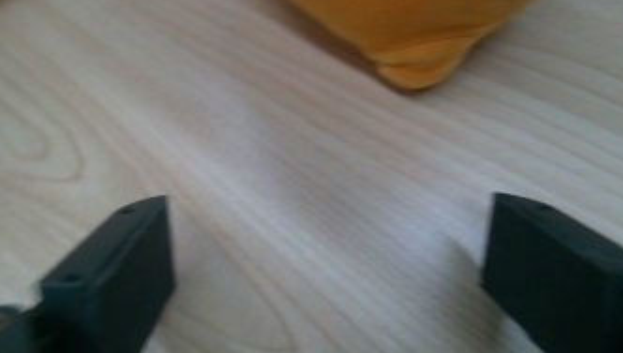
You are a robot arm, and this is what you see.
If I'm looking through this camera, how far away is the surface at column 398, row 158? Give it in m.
0.121 meters

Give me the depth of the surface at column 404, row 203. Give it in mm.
114 millimeters

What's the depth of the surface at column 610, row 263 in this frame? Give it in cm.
6.3 centimeters

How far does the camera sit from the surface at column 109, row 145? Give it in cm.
11.9 centimeters

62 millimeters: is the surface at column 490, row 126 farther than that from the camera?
Yes

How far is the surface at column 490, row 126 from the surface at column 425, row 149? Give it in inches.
0.9 inches

